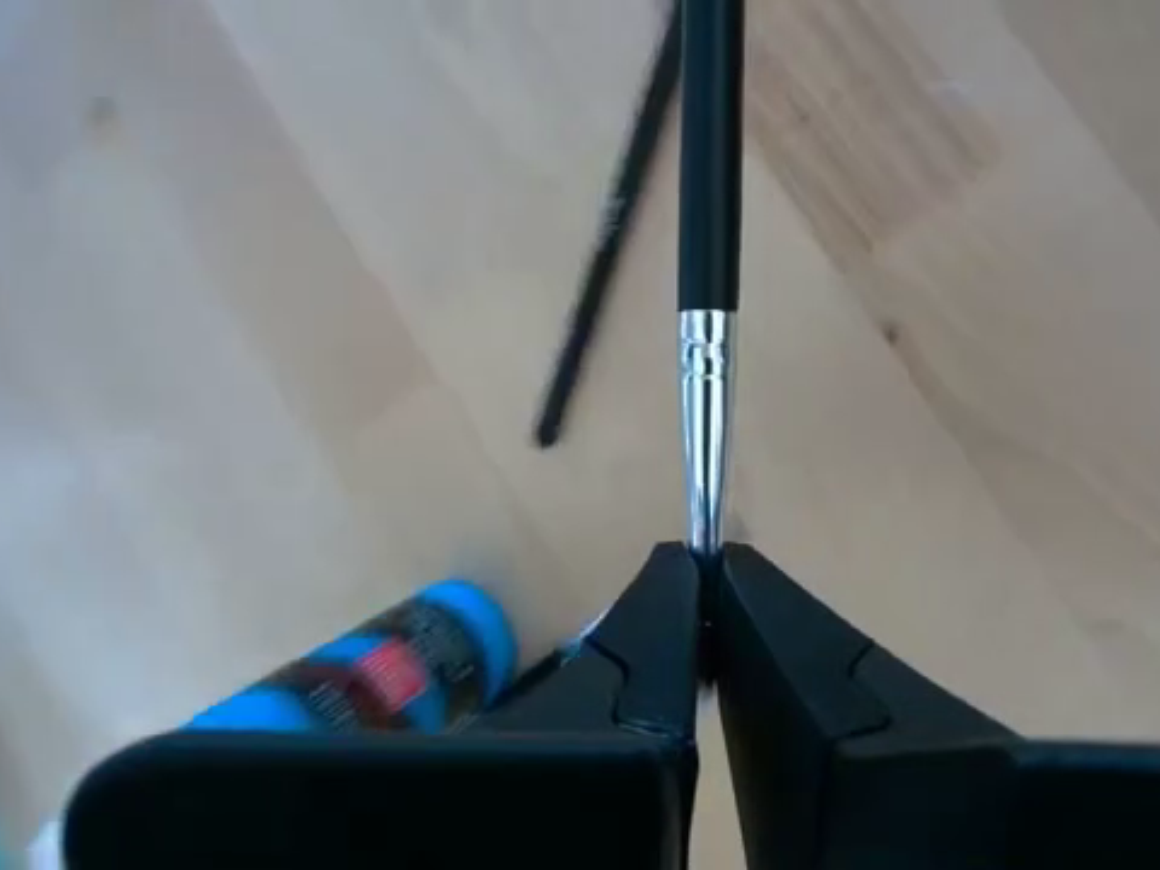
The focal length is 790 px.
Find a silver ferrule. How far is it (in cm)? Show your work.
Pixel: (706, 327)
Opposite edges: (706, 310), (706, 557)
Size in the image = 557 - 310 = 247 px
Real size ≈ 3.1 cm
Depth = focal length * real size / size in the image = 790 * 3.1 / 247 = 9.9 cm
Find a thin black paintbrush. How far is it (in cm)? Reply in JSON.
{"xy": [711, 196], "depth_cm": 9.6}
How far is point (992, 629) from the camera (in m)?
0.155
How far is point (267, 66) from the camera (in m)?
0.205
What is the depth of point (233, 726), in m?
0.143
